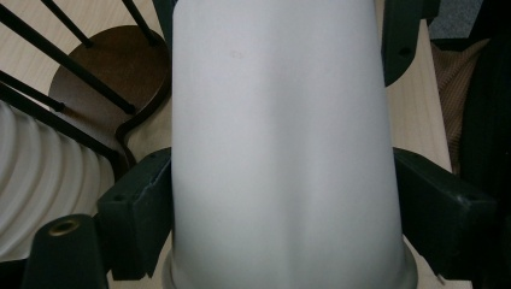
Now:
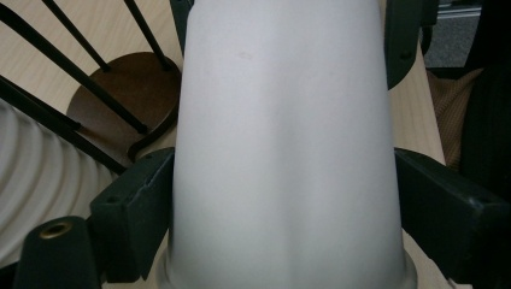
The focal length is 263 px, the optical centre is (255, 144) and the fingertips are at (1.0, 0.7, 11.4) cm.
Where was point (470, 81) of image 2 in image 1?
[475, 52]
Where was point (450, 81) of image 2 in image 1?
[453, 53]
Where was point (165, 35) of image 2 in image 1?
[150, 6]
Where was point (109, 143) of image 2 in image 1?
[95, 125]
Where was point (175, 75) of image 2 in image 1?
[162, 50]
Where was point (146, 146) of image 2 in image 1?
[135, 126]
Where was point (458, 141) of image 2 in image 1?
[460, 117]
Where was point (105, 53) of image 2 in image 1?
[87, 26]
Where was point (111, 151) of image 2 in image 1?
[98, 132]
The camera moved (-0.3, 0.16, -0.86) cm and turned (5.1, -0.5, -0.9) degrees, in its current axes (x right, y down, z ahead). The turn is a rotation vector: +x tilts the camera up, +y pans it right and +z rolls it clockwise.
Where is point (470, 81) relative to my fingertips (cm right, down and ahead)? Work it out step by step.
Same point in image 1: (475, 52)
Lens distortion: small
Without the rotation = (475, 52) rotated by (-5.1, 0.5, 0.9) degrees = (474, 80)
Parallax in x = 474 - 470 = 4 px, too small to triangulate
Estimated depth: about 25.3 cm
Right of the camera: about 21.0 cm
Down from the camera: about -6.2 cm
Offset = (right, down, depth) - fingertips = (21.0, -6.2, 25.3) - (1.0, 0.7, 11.4) = (20.0, -6.9, 13.9) cm
Is that point where the fingertips would close? no
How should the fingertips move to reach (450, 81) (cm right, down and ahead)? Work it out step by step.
Same point in image 1: (453, 53)
Lens distortion: small
Without the rotation = (453, 53) rotated by (-5.1, 0.5, 0.9) degrees = (453, 81)
Parallax in x = 453 - 450 = 3 px, too small to triangulate
Estimated depth: about 26.9 cm
Right of the camera: about 20.2 cm
Down from the camera: about -6.6 cm
Offset = (right, down, depth) - fingertips = (20.2, -6.6, 26.9) - (1.0, 0.7, 11.4) = (19.2, -7.3, 15.5) cm
Is that point where the fingertips would close? no
